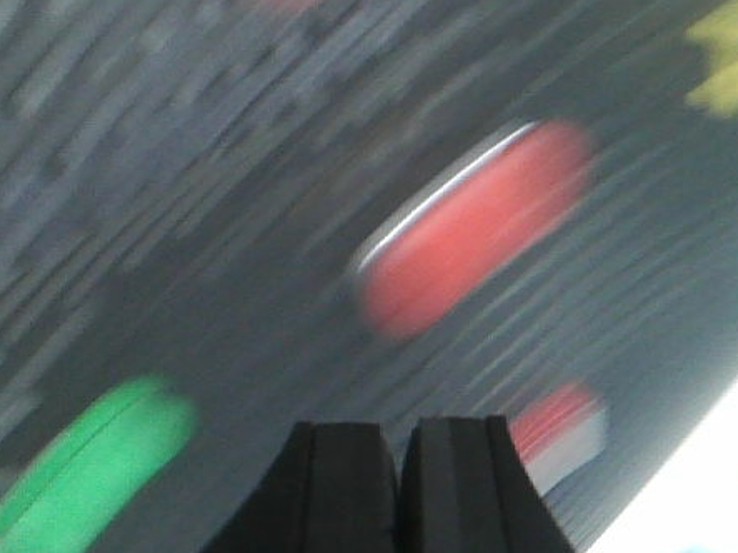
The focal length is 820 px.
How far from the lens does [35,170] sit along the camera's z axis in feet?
0.586

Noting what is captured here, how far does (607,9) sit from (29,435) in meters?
0.213

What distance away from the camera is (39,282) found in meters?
0.191

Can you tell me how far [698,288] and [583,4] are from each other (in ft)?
0.663

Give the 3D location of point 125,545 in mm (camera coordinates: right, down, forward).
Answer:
(-74, 82, 254)

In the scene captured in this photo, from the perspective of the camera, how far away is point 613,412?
1.368 ft

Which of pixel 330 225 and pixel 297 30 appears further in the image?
pixel 330 225

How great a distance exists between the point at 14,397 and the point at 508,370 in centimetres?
19.8

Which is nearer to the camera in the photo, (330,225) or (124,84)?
(124,84)

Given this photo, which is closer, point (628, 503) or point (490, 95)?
point (490, 95)

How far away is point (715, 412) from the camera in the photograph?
0.514 metres

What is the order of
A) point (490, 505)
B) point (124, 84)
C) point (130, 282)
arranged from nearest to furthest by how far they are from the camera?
point (490, 505)
point (124, 84)
point (130, 282)

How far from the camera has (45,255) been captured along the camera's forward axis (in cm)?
18.9

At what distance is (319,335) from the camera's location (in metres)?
0.257

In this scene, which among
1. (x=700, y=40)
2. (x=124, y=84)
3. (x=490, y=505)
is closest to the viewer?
(x=490, y=505)

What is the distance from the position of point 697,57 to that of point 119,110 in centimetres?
22.4

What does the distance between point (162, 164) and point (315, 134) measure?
0.138 ft

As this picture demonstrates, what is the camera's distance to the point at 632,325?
1.259ft

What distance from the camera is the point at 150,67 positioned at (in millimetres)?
183

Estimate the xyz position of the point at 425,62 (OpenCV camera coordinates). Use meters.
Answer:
(0.016, -0.059, 0.226)

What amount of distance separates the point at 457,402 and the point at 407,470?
0.229 m

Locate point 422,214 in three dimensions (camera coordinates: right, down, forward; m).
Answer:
(0.017, -0.020, 0.259)

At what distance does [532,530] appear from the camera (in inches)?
3.30
